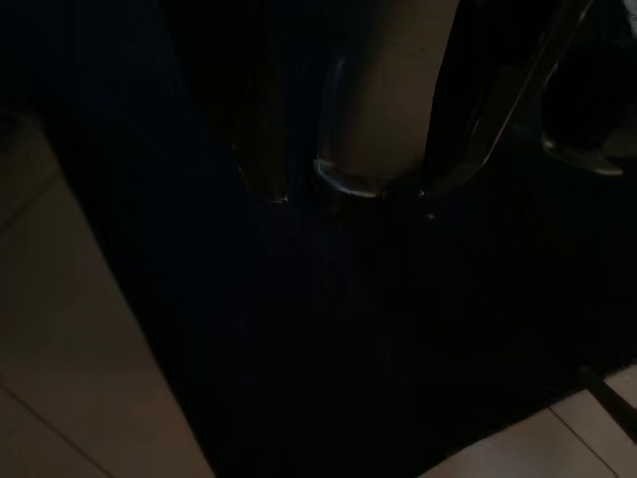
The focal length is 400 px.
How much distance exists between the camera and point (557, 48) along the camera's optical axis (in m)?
0.06

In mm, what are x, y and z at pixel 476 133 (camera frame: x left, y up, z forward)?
(-29, 19, 75)

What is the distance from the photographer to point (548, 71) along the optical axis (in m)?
0.06

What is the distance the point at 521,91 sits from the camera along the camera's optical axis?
2.58 inches

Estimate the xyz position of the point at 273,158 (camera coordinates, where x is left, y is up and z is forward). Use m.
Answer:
(0.010, 0.016, 0.086)

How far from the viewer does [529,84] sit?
0.06m

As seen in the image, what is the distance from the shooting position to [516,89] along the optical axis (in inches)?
2.59

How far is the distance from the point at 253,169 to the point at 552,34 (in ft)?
0.19

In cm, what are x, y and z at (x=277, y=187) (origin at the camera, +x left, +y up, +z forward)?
(1.0, 1.1, 9.3)

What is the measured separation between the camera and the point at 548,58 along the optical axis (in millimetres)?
61

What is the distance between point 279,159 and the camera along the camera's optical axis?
0.289 feet

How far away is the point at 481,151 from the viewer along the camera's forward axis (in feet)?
0.26

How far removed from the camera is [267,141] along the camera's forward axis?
0.08m
